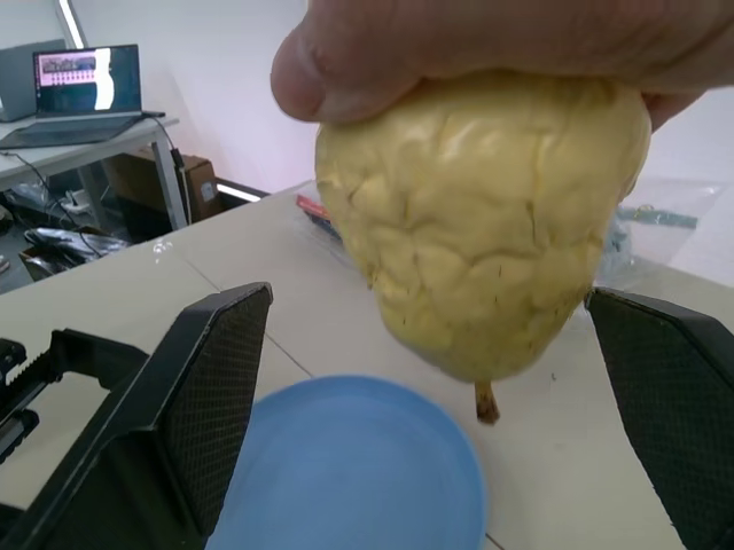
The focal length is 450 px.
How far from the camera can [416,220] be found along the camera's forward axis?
0.254ft

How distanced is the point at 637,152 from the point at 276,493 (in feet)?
1.043

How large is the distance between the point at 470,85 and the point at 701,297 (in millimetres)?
528

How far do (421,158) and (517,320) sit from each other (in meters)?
0.037

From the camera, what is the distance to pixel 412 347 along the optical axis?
94 millimetres

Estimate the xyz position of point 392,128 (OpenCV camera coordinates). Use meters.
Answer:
(0.005, -0.024, 0.074)

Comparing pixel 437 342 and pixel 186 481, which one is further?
pixel 437 342

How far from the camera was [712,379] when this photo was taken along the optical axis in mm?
65

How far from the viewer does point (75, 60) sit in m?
1.224

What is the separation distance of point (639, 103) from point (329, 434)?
32.9cm

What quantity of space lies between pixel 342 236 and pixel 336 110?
0.090ft

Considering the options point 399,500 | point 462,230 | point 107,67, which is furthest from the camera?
point 107,67

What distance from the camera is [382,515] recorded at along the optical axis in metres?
0.303

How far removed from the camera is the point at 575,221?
2.94 inches

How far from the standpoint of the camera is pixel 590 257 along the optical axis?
8.5cm

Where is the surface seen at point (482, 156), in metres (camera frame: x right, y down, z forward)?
(0.018, -0.018, 0.068)

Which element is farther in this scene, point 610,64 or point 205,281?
point 205,281

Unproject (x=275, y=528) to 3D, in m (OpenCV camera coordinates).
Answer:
(-0.057, 0.171, 0.302)

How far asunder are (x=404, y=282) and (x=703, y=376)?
0.049m

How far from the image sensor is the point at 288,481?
0.326 metres

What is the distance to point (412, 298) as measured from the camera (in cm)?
8.6

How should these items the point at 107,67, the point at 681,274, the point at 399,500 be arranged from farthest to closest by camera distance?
the point at 107,67, the point at 681,274, the point at 399,500
